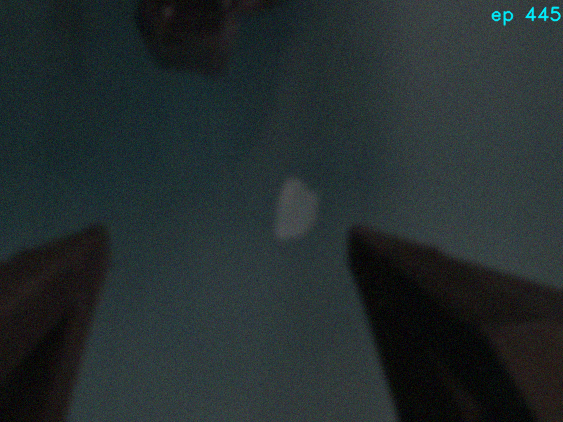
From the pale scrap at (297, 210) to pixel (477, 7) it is eight centimetres.
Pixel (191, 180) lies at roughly twenty-one centimetres from the camera.
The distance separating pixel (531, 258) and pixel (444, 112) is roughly five centimetres.
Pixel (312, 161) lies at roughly twenty-one centimetres from the camera.
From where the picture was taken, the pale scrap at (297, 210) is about twenty-one centimetres away.
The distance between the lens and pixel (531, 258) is twenty-two centimetres.
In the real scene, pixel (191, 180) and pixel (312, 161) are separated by four centimetres, point to point.
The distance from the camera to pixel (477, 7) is twenty-two centimetres.
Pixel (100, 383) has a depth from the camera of twenty-one centimetres.
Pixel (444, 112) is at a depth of twenty-two centimetres.
